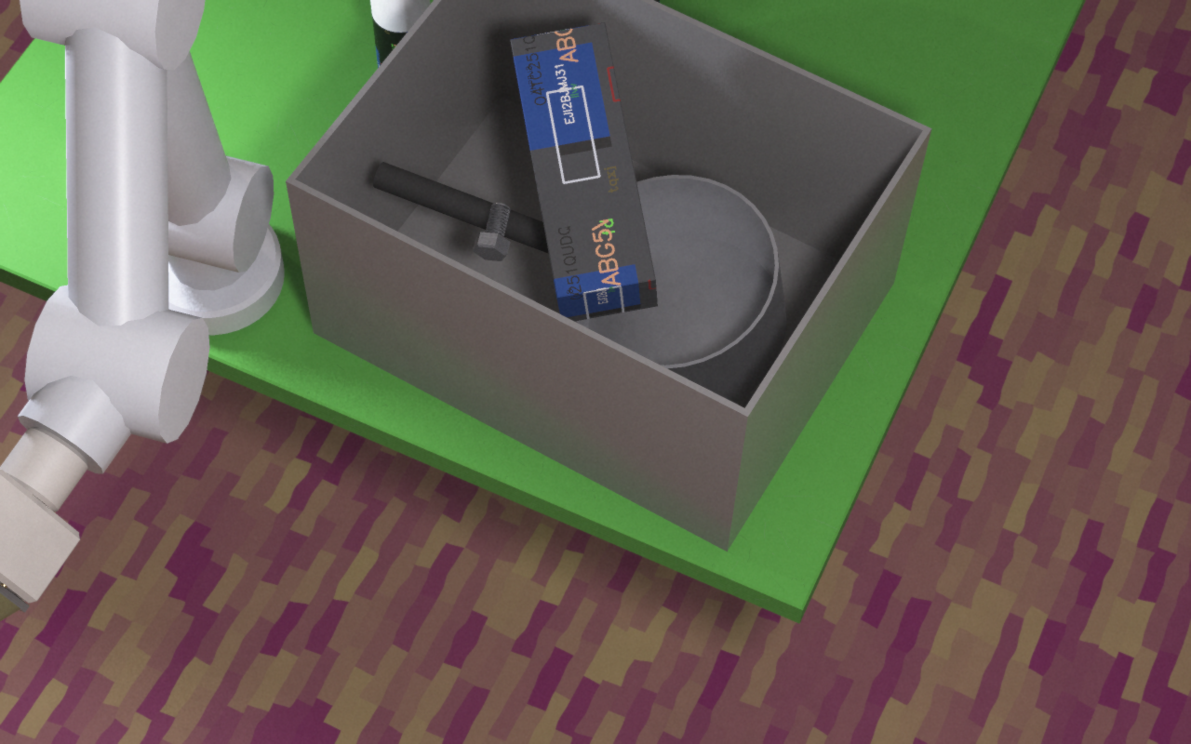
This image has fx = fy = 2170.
Would you say the box at [584, 173] sits under 380 centimetres away from the camera? yes
Next: the pot at [692, 271] or the spot at [153, 358], which is closer to the camera? the spot at [153, 358]
For this image, is the bolt at [494, 234] less than 86 centimetres away from the camera? no
How far is the spot at [8, 436] from where the picture was taken? Round it. 258 centimetres
Camera distance of the spot at [728, 285]? Round it. 177 centimetres
How far would I have to move to get from the box at [584, 173] to the pot at [692, 271] in a straight line? Round it. 17 centimetres
